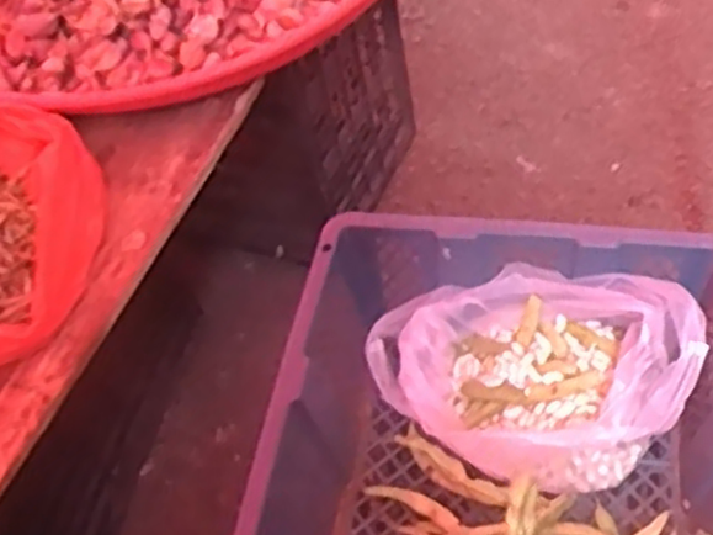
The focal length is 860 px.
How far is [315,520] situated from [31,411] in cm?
24.0

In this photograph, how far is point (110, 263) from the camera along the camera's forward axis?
74.0 cm

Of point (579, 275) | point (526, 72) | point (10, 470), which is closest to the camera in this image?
point (10, 470)

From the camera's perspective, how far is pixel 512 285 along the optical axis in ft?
2.494

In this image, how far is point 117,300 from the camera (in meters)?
0.724

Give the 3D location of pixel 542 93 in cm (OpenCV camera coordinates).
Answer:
(31.5, -29.3, 139.6)

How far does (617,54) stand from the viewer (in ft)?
4.645

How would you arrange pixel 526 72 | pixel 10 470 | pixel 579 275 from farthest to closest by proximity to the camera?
pixel 526 72 > pixel 579 275 > pixel 10 470

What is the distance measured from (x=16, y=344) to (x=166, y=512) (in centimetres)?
50.1

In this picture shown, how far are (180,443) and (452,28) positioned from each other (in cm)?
82.4

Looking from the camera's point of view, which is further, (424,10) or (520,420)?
(424,10)

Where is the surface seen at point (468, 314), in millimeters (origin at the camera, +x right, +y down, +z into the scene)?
(104, 42, 778)

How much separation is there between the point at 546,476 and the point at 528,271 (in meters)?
0.172

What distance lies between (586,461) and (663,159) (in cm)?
69.8

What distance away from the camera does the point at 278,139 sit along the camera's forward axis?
4.673ft

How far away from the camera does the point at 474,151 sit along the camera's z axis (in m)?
1.353

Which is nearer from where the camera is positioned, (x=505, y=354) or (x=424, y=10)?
(x=505, y=354)

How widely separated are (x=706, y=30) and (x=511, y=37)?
13.44 inches

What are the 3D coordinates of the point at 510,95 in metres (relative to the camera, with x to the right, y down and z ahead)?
(0.261, -0.289, 1.401)

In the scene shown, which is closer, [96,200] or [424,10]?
[96,200]

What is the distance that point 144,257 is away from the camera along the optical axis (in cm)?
75.1

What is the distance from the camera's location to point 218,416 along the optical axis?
118.1 centimetres

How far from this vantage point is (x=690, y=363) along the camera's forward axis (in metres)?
0.669
